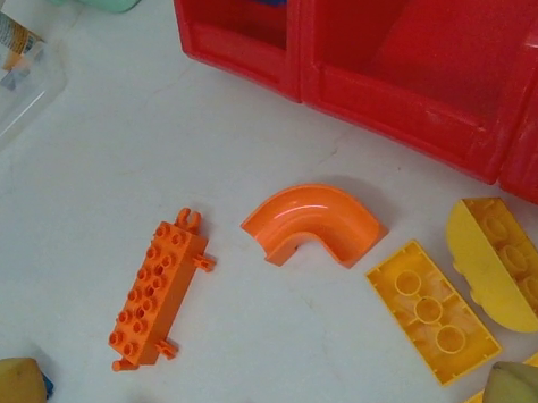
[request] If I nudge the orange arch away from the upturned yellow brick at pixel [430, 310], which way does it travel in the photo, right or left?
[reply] Left
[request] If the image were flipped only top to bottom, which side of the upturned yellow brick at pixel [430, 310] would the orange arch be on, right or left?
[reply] Left
